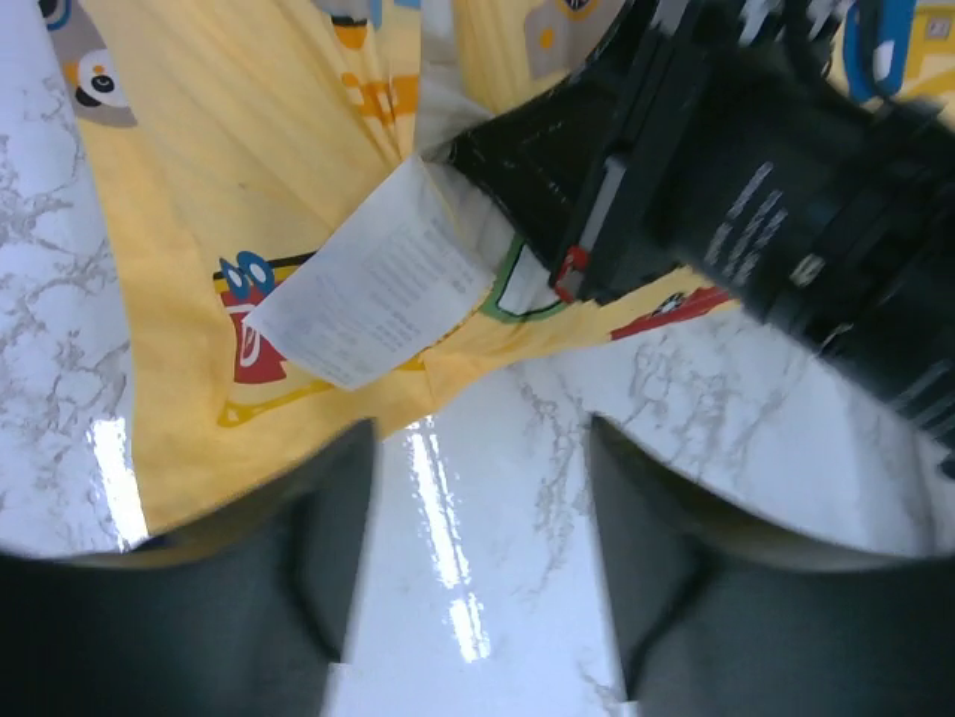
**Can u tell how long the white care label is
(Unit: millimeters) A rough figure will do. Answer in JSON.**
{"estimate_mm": 78}

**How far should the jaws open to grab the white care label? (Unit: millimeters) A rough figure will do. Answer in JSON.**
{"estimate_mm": 51}

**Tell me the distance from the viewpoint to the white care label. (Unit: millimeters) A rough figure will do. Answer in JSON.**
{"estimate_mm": 203}

